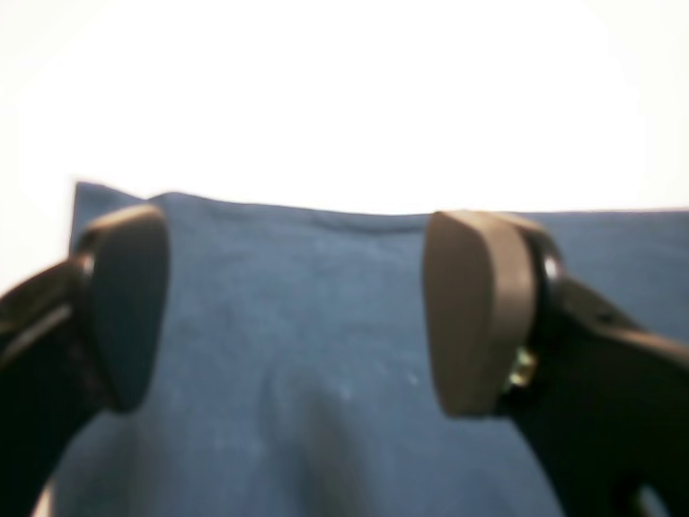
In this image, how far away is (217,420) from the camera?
7.79 inches

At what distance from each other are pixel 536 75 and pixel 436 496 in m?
0.220

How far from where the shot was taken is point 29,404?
67 mm

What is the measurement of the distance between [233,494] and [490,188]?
0.605ft

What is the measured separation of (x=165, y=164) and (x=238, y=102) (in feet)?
0.153

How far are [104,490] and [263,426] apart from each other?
67 mm

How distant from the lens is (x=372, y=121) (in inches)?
9.66

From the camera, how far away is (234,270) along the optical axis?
21.4cm

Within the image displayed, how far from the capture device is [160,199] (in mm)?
213

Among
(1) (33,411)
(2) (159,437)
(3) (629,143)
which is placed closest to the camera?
(1) (33,411)

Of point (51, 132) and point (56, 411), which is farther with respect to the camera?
point (51, 132)

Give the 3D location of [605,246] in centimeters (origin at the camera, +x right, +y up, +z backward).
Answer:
(13.2, 0.6, -26.3)

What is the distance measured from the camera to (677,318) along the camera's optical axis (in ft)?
0.872

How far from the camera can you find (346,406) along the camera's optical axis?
211 mm

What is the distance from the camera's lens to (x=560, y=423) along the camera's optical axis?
0.080 metres

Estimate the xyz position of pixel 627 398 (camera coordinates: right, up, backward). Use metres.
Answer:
(0.038, -0.019, -0.068)

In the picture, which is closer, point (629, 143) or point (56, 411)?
point (56, 411)

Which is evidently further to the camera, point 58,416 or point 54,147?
point 54,147

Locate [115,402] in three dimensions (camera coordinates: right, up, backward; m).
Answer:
(-0.042, -0.026, -0.084)

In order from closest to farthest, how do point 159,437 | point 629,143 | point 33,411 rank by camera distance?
1. point 33,411
2. point 159,437
3. point 629,143

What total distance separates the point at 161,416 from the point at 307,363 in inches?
2.55

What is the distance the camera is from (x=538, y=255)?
0.080 meters

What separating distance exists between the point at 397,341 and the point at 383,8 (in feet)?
0.569
